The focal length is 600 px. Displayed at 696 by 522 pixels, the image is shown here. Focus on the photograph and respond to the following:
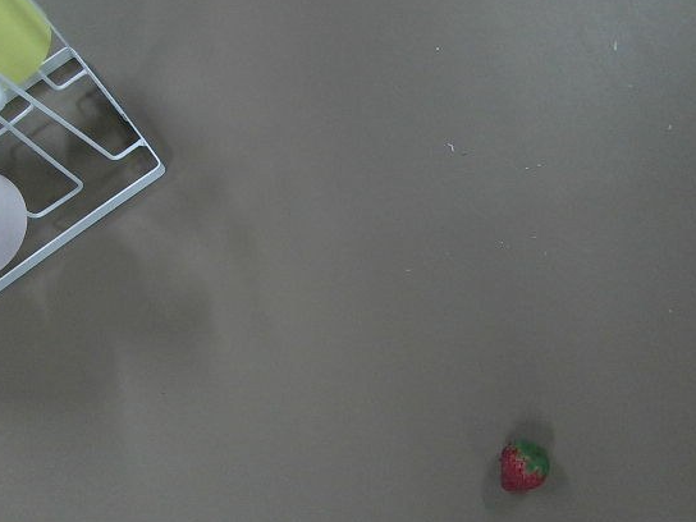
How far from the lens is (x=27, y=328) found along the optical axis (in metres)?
0.43

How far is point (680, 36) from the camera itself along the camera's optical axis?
49.5 centimetres

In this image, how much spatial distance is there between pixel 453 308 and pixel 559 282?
8.3cm

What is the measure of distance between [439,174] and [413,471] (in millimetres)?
220

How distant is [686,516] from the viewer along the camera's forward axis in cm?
41.5

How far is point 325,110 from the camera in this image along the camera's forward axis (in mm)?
474

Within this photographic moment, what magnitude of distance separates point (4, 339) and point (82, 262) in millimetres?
78

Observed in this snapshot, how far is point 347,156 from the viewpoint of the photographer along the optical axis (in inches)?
18.36

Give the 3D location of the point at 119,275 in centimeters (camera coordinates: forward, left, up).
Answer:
(44.2, 17.1, -1.1)

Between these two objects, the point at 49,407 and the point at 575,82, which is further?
the point at 575,82

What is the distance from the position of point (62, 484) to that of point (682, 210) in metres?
0.50

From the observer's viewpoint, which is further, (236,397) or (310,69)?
(310,69)

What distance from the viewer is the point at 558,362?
17.16 inches

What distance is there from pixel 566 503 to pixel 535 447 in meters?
0.05

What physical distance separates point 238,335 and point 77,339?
0.387 feet

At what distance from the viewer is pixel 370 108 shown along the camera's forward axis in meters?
0.47

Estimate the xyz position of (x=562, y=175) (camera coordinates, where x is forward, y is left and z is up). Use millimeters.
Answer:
(467, -166, 66)

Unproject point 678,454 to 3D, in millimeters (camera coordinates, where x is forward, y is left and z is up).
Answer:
(424, -232, -136)

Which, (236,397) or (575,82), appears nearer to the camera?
(236,397)

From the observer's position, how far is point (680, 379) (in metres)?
0.43

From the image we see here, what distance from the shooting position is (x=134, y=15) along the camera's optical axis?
48.9 centimetres
